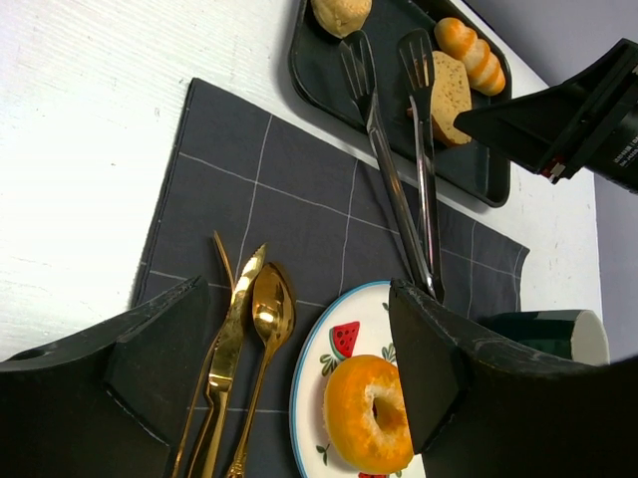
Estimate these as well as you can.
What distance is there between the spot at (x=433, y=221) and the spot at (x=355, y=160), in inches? ~3.9 inches
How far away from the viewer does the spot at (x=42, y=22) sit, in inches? ~9.7 inches
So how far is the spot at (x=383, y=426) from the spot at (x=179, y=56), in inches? ~13.2 inches
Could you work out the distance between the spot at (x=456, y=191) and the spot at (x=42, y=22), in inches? ~16.7 inches
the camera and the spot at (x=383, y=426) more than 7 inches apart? yes
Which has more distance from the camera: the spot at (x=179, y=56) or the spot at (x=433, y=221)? the spot at (x=433, y=221)
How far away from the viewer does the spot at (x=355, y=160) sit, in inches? ~15.1 inches
